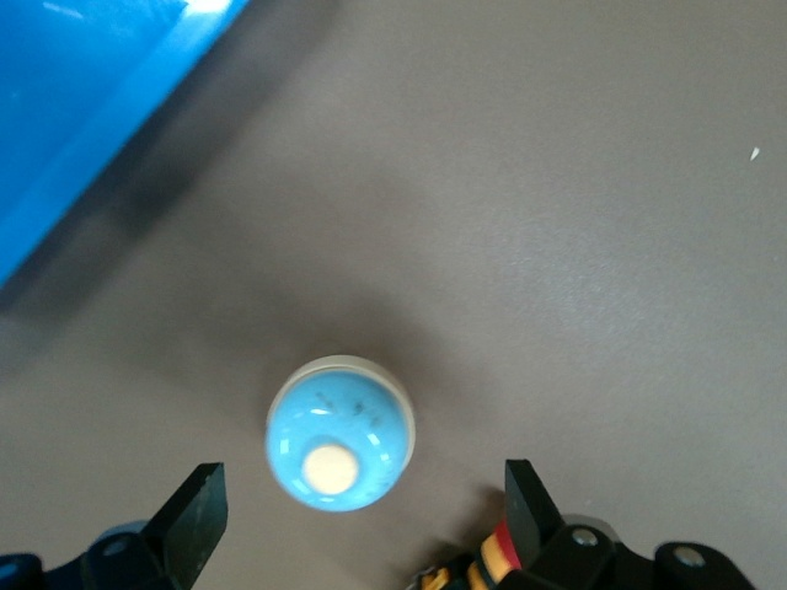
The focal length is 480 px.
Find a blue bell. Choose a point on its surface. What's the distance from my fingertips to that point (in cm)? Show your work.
Where the fingertips would meet: pixel (365, 470), depth ≈ 16.4 cm
Blue bell: pixel (337, 430), depth ≈ 18.0 cm
Forward = object depth - fingertip depth = 18.0 - 16.4 = 1.6 cm
Right of the fingertips ≈ -1.1 cm
Down from the fingertips ≈ -0.9 cm
Total distance = √(forward² + right² + down²) = √(1.6² + (-1.1)² + (-0.9)²) = 2.1 cm
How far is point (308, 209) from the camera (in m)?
0.20
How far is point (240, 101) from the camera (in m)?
0.20
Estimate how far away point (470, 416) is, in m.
0.22
